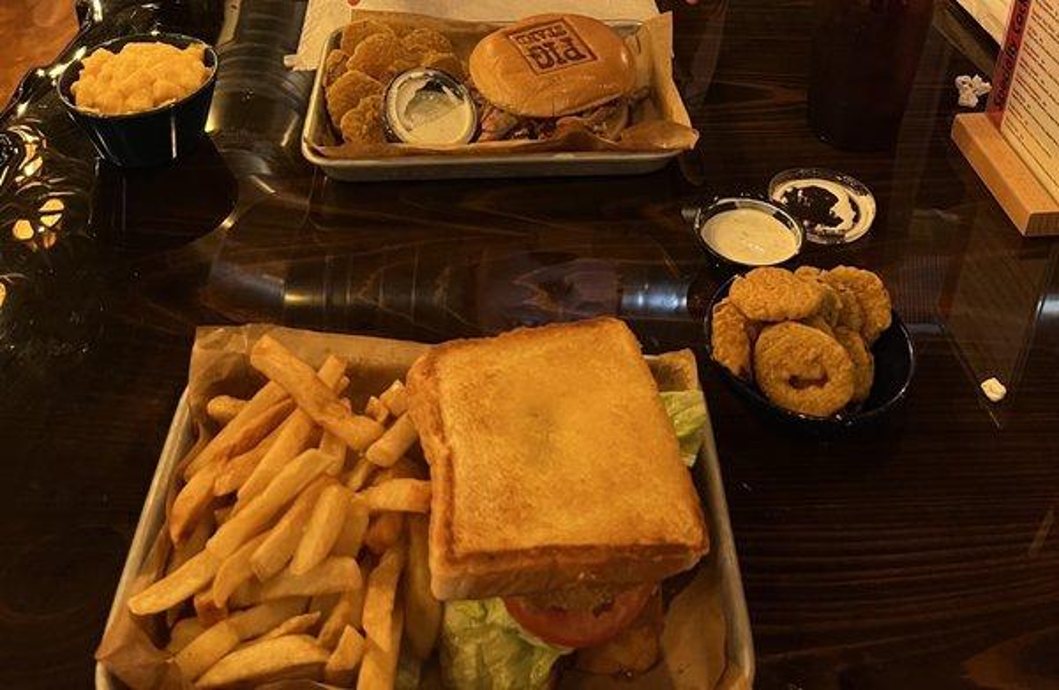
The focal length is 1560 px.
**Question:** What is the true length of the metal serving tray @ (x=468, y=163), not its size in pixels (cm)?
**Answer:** 23 cm

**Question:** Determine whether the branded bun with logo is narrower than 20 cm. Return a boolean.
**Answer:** true

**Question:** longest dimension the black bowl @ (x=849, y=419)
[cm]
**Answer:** 10 cm

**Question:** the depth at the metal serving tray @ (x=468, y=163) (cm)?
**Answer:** 97 cm

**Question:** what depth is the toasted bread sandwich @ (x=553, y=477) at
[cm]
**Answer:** 70 cm

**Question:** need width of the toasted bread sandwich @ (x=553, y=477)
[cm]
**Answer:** 12 cm

